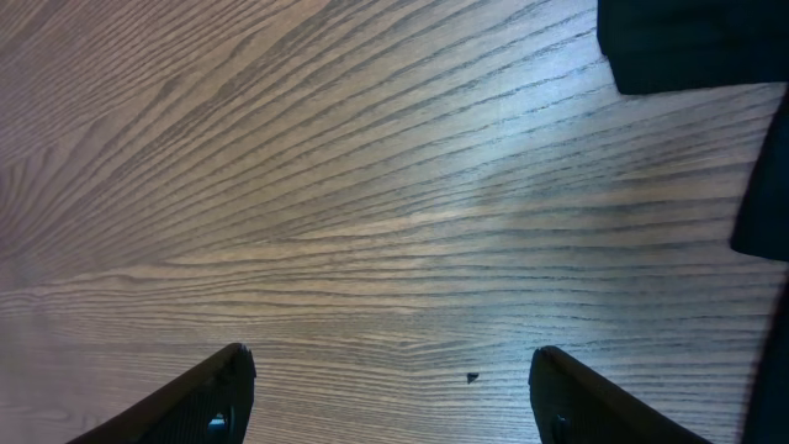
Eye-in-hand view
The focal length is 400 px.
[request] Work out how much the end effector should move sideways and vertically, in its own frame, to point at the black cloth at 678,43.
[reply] 103 mm right, 70 mm up
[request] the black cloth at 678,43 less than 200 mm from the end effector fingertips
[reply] yep
